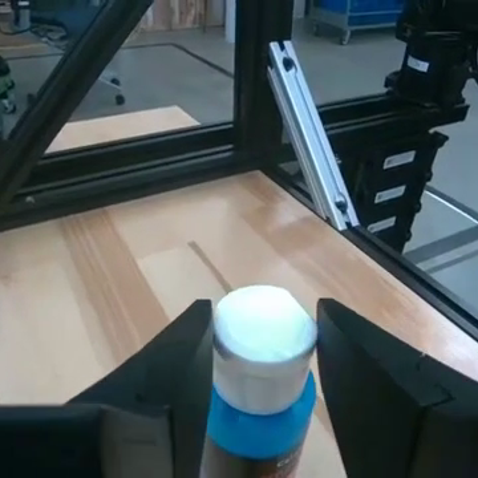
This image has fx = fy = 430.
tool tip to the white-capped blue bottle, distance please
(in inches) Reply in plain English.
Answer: 0.3 inches from the fingertips.
